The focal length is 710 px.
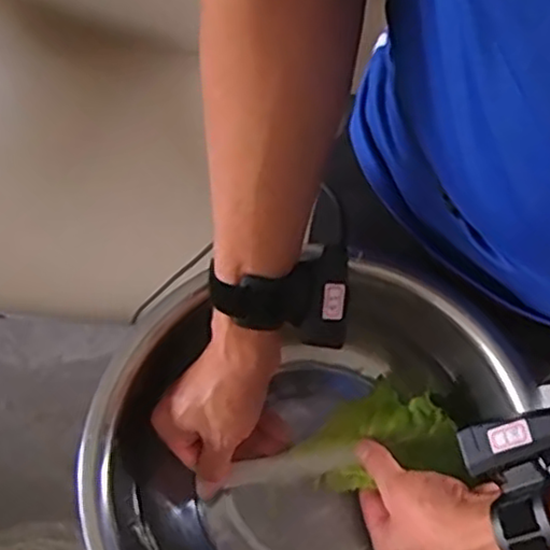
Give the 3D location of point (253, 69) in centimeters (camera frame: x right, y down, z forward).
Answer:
(-1.2, -11.0, 39.0)

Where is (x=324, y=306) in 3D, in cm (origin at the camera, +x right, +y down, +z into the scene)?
(3.4, 2.2, 48.3)

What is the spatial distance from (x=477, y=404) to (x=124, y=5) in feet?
2.431

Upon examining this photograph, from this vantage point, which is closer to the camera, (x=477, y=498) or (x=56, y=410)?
(x=477, y=498)

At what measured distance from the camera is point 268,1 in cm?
37.4

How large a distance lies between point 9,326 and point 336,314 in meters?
0.304

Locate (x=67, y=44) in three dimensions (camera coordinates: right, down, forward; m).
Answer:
(-0.281, -0.310, 0.982)

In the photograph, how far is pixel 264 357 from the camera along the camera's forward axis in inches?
18.95

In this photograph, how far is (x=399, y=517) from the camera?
46.9cm

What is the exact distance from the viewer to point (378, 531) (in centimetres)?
49.5

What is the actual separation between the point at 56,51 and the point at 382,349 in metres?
0.652

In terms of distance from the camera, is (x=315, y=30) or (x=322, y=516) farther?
(x=322, y=516)

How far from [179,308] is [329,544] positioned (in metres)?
0.316

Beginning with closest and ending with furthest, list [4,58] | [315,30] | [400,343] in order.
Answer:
[315,30], [400,343], [4,58]

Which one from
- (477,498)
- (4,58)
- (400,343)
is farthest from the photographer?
(4,58)

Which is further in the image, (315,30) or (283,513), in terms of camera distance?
(283,513)

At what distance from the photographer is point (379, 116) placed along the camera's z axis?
517 millimetres

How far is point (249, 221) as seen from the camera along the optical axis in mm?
435

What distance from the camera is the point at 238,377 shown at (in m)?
0.477

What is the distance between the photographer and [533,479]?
40.7 cm

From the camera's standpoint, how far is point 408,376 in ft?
1.930

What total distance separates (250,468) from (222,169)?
0.242 meters

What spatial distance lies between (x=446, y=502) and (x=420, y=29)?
0.923ft
